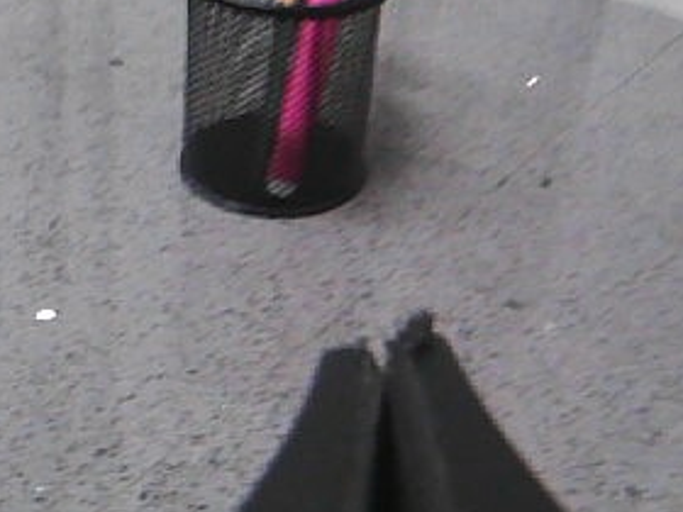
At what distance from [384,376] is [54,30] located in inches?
21.54

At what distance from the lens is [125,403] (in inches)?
15.75

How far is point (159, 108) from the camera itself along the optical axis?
559 millimetres

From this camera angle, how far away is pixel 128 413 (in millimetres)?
397

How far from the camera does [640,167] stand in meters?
0.55

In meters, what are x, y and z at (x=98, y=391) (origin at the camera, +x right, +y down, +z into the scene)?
(-0.079, 0.043, 0.404)

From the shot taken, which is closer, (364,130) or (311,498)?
(311,498)

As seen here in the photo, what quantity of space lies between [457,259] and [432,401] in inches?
15.05

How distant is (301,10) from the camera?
43.6 cm

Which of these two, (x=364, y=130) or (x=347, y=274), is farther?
(x=364, y=130)

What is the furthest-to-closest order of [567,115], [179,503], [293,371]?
[567,115], [293,371], [179,503]

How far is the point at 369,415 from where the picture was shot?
98mm

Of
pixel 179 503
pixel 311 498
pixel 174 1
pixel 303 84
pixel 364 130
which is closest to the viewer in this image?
pixel 311 498

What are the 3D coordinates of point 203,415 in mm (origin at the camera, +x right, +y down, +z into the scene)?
(-44, 51, 399)

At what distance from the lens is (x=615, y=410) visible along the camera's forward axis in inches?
16.35

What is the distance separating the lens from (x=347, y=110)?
485 millimetres

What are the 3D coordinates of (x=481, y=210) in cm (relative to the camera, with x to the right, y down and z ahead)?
(6.0, -1.9, 50.9)

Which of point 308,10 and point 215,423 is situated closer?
point 215,423

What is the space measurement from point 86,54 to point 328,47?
187mm

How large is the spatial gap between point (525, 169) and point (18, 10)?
286 mm

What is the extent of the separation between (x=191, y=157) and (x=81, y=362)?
11.6 cm

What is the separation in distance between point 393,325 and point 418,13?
0.910ft

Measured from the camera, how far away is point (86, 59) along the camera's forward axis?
1.940ft
